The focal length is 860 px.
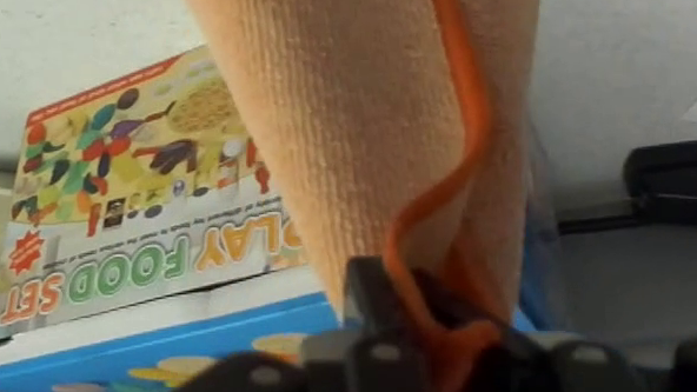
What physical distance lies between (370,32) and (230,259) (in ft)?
0.734

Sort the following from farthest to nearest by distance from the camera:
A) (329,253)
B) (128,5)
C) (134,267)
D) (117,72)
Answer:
1. (117,72)
2. (128,5)
3. (134,267)
4. (329,253)

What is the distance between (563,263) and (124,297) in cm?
34.2

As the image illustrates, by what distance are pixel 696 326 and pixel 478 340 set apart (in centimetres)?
51.1

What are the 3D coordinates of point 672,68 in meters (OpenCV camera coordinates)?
(0.181, -0.072, 0.522)

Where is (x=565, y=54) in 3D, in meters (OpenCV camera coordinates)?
(0.120, -0.079, 0.508)

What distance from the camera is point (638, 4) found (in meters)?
0.477

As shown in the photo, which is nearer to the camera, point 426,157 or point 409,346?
point 409,346

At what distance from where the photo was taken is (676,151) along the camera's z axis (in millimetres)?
583

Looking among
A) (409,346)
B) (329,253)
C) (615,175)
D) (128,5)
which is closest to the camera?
(409,346)

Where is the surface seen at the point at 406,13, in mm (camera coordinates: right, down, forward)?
(13, -41, 198)

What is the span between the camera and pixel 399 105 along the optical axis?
0.627ft

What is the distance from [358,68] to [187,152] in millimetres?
272

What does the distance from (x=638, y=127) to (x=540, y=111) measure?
0.215 ft

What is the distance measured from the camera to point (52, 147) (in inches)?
19.99

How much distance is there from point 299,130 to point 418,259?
40mm

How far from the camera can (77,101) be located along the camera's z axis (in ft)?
1.702

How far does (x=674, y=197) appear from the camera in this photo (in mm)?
585

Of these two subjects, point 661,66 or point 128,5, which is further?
point 661,66

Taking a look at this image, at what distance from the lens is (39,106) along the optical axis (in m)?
0.532

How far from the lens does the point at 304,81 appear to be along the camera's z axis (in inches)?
7.53

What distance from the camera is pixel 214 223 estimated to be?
1.363 feet

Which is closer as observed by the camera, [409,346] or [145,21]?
[409,346]
